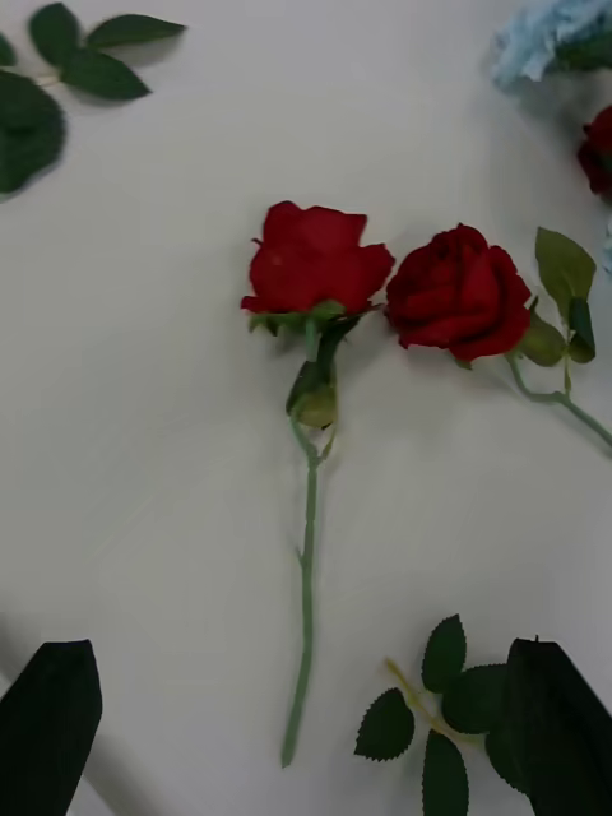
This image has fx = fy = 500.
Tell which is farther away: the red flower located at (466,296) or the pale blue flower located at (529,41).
the pale blue flower

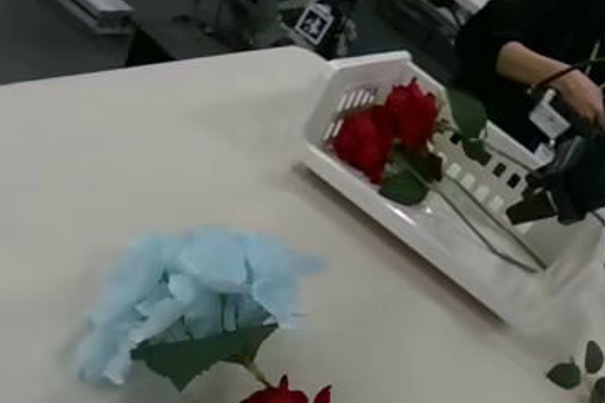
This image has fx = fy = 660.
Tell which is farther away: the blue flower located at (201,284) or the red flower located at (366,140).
the red flower

